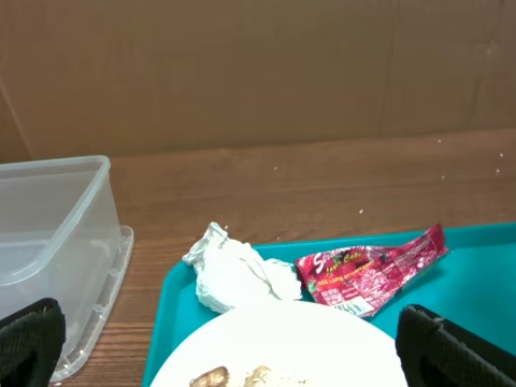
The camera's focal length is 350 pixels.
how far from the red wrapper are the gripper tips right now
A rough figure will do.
about 0.24 metres
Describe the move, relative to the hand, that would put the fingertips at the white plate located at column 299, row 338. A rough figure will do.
right 0.05 metres, then down 0.14 metres, then forward 0.11 metres
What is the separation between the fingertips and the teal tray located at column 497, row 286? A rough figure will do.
about 0.31 metres
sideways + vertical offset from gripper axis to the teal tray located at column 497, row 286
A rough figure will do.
right 0.23 metres, then down 0.13 metres
